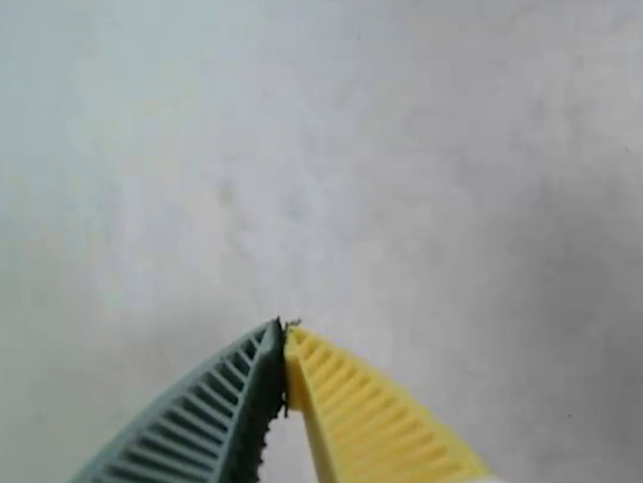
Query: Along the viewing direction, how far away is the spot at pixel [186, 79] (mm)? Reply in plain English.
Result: 229 mm, roughly.
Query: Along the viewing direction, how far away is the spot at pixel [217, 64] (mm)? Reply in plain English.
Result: 226 mm, roughly.
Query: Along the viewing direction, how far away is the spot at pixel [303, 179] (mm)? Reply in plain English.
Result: 198 mm, roughly.
